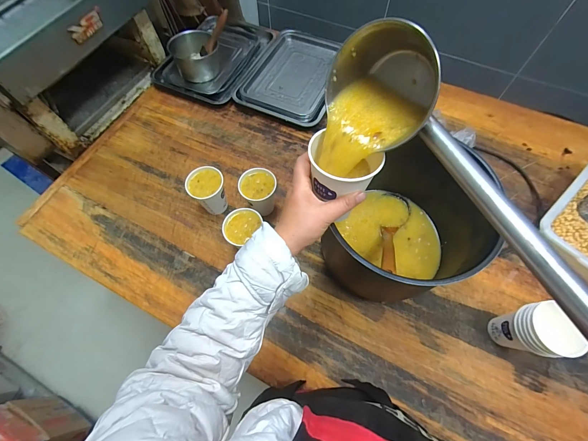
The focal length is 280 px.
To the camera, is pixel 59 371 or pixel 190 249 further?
pixel 59 371

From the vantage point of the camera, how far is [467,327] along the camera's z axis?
0.632m

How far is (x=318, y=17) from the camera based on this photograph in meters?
1.519

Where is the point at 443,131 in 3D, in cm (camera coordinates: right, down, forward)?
(14.8, -8.8, 28.2)

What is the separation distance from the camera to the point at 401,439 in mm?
238

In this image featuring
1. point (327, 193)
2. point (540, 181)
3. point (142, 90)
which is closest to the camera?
point (327, 193)

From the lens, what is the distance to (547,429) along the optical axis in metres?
0.552

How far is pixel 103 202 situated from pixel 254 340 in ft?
2.353

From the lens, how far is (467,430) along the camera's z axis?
0.551m

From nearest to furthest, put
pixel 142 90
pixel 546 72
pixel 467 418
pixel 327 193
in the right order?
1. pixel 327 193
2. pixel 467 418
3. pixel 142 90
4. pixel 546 72

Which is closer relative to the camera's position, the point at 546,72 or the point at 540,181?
the point at 540,181

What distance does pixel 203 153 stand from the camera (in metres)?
0.868

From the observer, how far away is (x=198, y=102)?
95.0 centimetres

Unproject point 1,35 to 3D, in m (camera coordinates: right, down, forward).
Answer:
(-0.620, -0.393, 0.605)

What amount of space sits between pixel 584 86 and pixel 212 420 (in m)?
1.805

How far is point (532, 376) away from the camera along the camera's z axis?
59.3 centimetres

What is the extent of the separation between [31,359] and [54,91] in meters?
1.356

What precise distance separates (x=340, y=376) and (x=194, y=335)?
0.401 m

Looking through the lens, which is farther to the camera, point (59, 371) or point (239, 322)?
point (59, 371)

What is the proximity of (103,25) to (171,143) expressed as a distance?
321mm

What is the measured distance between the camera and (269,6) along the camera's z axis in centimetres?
148.5

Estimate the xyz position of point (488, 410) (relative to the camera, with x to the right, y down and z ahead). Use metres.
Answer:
(0.387, 0.378, 0.567)

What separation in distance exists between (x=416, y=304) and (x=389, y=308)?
2.50 inches
